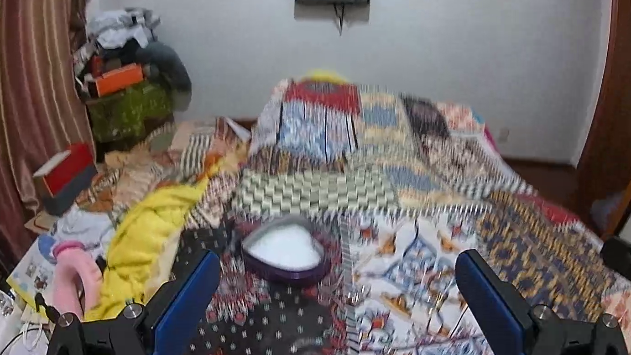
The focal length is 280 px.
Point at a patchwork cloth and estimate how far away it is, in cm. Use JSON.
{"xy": [312, 190], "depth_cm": 45.8}
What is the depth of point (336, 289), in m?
0.303
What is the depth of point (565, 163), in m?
1.823
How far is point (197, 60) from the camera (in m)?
1.495
